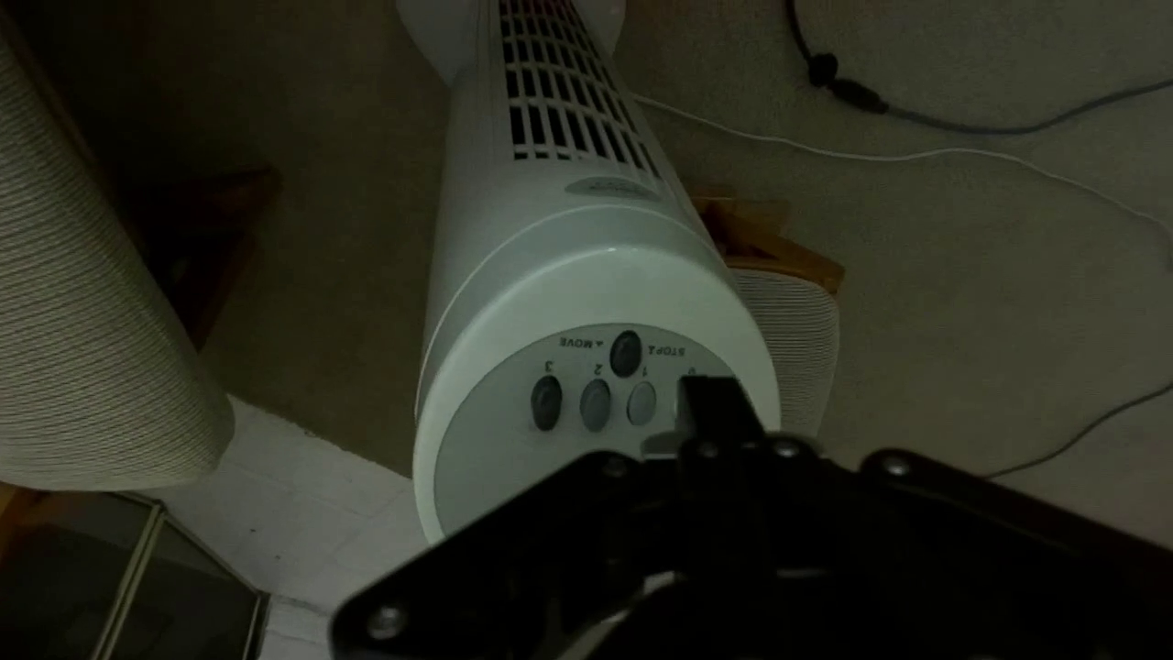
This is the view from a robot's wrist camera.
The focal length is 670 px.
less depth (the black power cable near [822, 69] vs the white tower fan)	white tower fan
